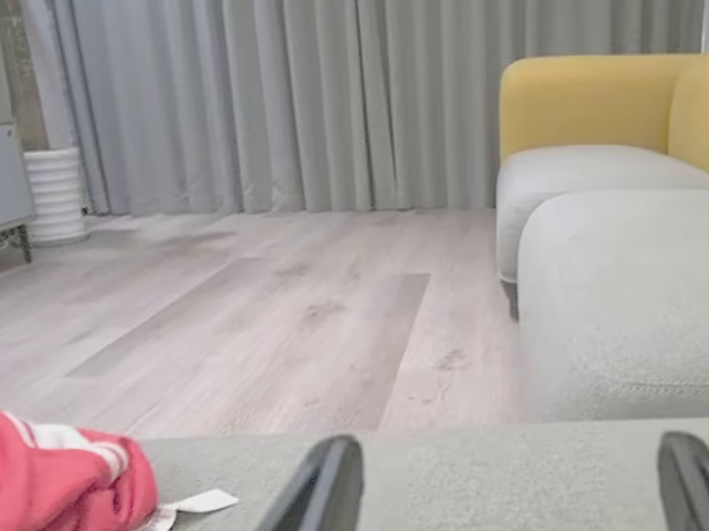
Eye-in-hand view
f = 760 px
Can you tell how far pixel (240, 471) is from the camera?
0.44 m.
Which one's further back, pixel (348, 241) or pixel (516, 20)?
Pixel (516, 20).
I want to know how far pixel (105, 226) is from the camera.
3.76 m.
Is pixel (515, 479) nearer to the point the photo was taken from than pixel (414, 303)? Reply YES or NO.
YES.
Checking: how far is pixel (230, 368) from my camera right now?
1.74 m.
